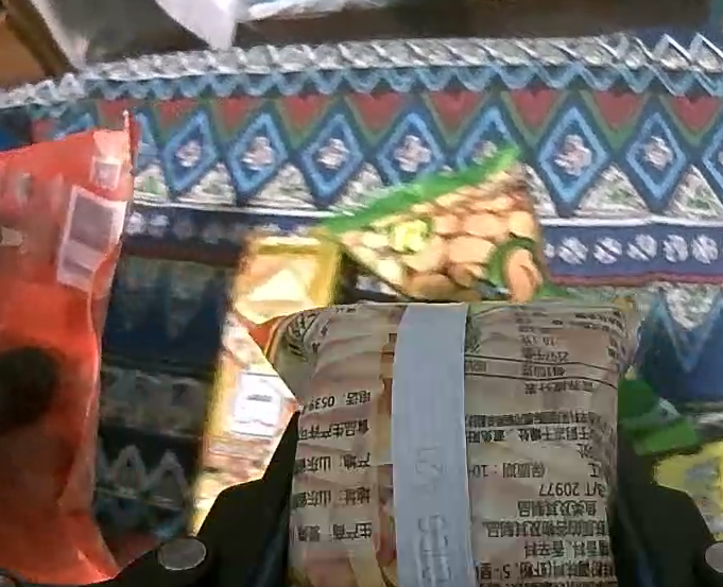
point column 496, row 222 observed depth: 8.3 inches
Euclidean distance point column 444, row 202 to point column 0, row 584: 7.4 inches
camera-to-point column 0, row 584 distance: 2.9 inches
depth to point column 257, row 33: 17.0 inches
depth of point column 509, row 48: 11.0 inches
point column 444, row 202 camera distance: 9.0 inches
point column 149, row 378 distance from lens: 10.7 inches
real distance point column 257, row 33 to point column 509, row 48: 8.6 inches
